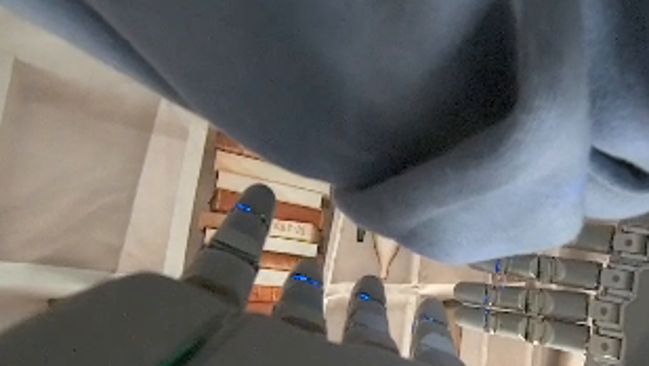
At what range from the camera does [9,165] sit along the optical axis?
441mm

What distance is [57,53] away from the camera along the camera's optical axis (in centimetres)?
44.8

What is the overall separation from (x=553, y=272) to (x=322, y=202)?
1.124 ft

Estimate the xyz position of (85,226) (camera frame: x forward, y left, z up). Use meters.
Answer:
(0.462, 0.191, -0.037)

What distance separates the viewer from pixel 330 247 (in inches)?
23.24

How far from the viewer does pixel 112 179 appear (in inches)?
18.48

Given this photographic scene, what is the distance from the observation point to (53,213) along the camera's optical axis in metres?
0.45

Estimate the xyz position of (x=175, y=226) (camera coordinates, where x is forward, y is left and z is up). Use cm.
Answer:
(50.0, 13.3, -4.1)

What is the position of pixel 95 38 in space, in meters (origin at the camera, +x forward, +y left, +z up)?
(0.152, 0.058, 0.035)

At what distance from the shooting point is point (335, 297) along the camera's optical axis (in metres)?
0.60

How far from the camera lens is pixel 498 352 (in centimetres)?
84.6

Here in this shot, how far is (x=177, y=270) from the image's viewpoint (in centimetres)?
50.2

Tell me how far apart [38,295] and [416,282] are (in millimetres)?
440

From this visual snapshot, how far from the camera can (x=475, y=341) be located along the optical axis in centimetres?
79.1

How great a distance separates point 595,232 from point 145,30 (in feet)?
0.82
